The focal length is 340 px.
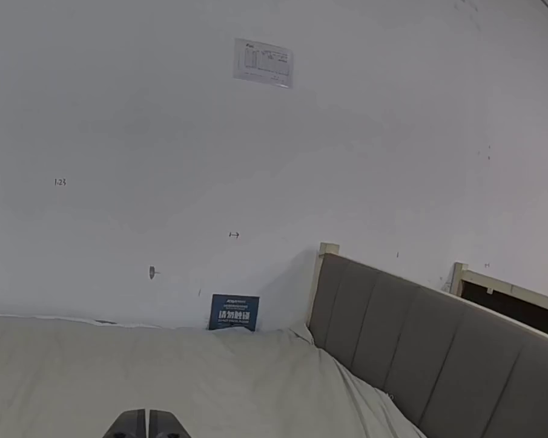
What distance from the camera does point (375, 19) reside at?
142.2cm

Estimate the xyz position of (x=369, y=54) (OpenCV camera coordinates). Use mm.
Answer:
(458, -706, 1407)

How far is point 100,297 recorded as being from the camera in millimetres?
1047

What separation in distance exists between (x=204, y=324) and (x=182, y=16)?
113.8 centimetres

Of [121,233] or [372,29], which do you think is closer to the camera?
[121,233]

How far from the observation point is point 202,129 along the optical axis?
1.156 metres

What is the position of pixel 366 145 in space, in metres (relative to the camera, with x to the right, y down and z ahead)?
(0.389, -0.300, 1.406)

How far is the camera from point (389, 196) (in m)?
1.462

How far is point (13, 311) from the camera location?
923mm

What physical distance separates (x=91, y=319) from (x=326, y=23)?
148.7cm

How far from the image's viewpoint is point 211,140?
1169mm

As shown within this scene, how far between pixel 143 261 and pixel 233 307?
14.52 inches

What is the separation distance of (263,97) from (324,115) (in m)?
0.256

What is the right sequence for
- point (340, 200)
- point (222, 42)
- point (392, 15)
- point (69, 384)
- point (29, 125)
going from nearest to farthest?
point (69, 384) → point (29, 125) → point (222, 42) → point (340, 200) → point (392, 15)

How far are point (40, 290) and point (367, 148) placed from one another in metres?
1.371

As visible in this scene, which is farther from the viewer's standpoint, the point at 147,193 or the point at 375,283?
the point at 147,193

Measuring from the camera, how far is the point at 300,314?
1329 millimetres

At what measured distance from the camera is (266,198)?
4.114 ft

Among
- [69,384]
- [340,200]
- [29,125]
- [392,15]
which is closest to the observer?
[69,384]

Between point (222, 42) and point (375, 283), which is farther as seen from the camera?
point (222, 42)

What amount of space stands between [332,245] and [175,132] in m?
0.679

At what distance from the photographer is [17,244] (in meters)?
0.928

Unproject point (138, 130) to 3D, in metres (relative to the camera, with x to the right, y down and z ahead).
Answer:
(-0.435, -0.310, 1.075)
